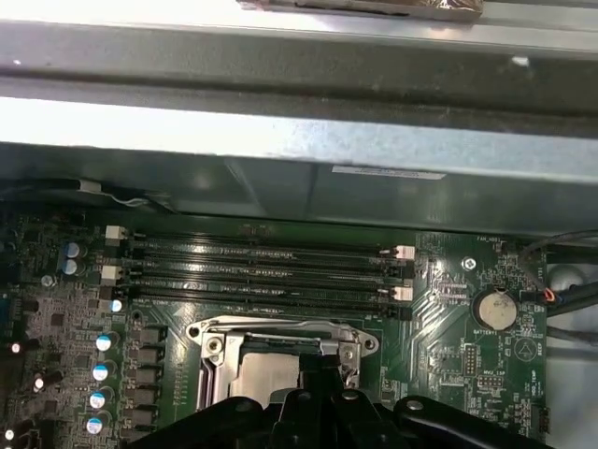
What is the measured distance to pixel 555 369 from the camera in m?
0.211

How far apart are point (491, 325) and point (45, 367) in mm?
237

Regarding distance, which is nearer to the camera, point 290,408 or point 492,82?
point 492,82

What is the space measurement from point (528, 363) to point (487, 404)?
32 millimetres

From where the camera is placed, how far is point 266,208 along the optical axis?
17.4cm

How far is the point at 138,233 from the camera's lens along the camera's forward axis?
19.9 cm

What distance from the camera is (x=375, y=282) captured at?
198mm

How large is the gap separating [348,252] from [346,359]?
5.5cm

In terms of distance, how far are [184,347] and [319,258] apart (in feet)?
0.282

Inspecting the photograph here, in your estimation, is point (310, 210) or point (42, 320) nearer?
point (310, 210)

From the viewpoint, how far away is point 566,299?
0.684 feet

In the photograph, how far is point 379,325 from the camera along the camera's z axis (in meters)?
0.199

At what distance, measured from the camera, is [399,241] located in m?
0.202

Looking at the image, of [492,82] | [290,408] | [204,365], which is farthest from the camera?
[204,365]

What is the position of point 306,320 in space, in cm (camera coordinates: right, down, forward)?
(0.5, 4.9, 19.7)

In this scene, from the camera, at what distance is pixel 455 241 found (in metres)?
0.203

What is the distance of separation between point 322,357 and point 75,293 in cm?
14.1

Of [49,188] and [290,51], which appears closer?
[290,51]

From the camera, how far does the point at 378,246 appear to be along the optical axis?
0.200 meters

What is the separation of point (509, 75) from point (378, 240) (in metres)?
0.150

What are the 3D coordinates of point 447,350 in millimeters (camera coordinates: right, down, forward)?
(81, 65, 198)

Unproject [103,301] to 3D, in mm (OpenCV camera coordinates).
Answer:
(-103, 39, 197)

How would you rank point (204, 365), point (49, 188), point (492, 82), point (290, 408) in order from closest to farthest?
point (492, 82), point (290, 408), point (49, 188), point (204, 365)
